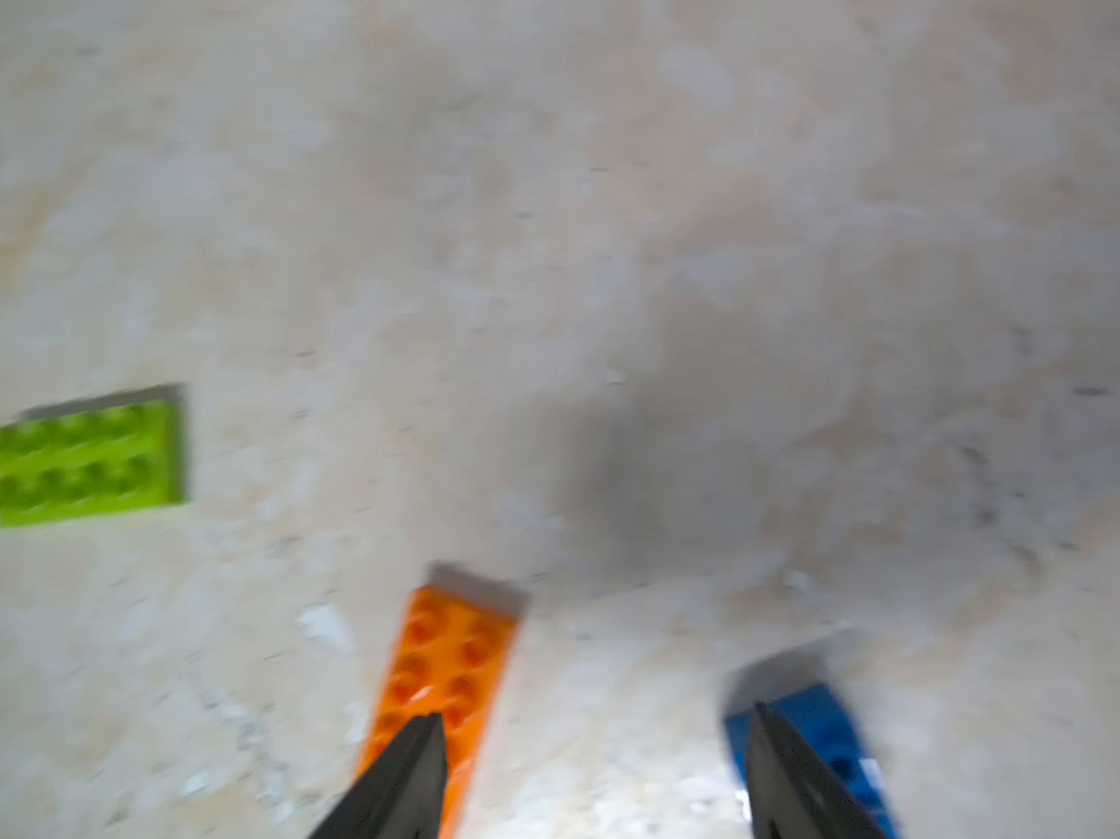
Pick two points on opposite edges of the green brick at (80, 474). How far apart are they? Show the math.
Real span ~ 3.0 cm
Edge pixels: (71, 414), (86, 515)
Apparent span = sqrt((86 - 71)**2 + (515 - 414)**2) = 102 px
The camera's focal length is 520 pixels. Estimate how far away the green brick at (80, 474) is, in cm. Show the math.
Depth = focal length * real span / apparent span = 520 * 3.0 / 102 = 15.3 cm
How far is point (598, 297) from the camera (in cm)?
15.2
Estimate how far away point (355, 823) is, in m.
0.070
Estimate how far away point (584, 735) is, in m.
0.146
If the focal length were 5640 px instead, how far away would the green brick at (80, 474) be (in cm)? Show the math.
Depth = focal length * real span / apparent span = 5640 * 3.0 / 102 = 165.9 cm
